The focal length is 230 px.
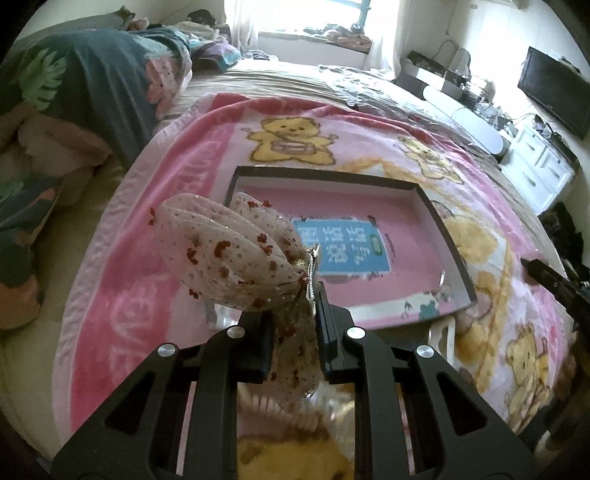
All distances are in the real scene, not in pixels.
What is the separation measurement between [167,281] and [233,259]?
7.45 inches

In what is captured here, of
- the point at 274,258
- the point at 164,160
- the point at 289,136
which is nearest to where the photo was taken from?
the point at 274,258

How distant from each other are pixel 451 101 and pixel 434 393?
232.1 centimetres

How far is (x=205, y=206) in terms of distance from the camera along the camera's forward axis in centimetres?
8.6

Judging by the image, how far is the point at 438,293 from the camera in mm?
249

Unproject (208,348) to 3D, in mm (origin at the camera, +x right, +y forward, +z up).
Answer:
(-29, 66, -38)

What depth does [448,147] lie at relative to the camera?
2.046 ft

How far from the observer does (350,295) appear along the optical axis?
237mm

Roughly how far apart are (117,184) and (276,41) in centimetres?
256.6

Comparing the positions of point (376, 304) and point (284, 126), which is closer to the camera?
point (376, 304)

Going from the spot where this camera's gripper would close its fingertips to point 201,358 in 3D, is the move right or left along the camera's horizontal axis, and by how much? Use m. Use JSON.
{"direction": "left", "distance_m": 0.032}

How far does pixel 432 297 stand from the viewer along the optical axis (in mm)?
244

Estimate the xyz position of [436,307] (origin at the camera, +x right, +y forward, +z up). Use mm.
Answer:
(178, 235, -90)

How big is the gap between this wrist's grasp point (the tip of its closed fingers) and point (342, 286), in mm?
125

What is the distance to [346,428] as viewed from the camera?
12.1cm

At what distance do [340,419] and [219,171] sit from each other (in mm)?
359

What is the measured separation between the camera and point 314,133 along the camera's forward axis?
474 millimetres

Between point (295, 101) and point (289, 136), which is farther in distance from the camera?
point (295, 101)

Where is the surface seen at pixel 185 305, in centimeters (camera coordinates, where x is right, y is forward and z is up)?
(-11.1, 20.5, -7.1)

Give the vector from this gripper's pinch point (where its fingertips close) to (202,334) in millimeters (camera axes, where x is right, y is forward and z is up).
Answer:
(-87, 58, -59)

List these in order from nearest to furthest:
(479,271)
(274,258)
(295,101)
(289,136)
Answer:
(274,258) < (479,271) < (289,136) < (295,101)

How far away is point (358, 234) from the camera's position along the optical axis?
0.956 feet

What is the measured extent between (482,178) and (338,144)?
0.512 m

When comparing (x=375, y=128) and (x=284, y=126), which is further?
(x=375, y=128)

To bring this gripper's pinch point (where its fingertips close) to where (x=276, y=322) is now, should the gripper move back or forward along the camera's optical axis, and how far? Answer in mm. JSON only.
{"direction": "back", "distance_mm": 41}

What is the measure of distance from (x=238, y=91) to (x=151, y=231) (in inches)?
25.37

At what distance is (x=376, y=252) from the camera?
278 mm
